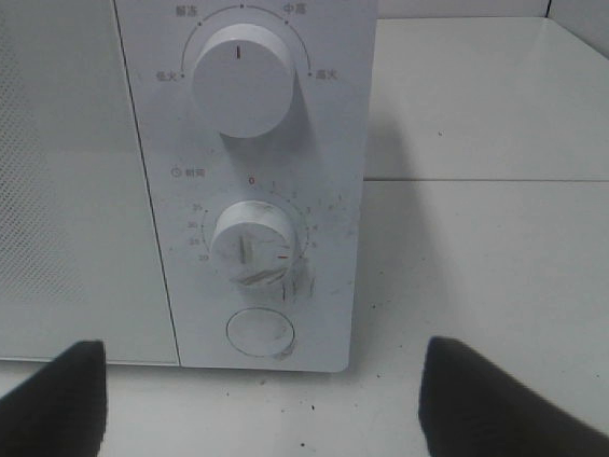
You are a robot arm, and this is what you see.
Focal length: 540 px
Give me the depth of the round button.
A) 16 centimetres
B) 28 centimetres
C) 51 centimetres
B
the round button how wide
A) 16 centimetres
B) 4 centimetres
C) 6 centimetres
D) 10 centimetres
B
